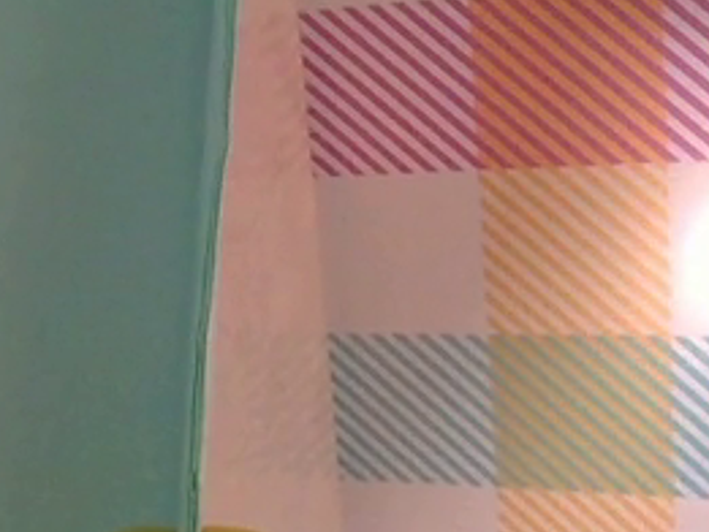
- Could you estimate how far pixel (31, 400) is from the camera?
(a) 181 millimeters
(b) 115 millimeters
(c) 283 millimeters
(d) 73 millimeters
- b
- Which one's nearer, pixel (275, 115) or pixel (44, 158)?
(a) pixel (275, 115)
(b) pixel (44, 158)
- b
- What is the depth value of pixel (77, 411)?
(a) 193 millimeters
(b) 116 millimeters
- b
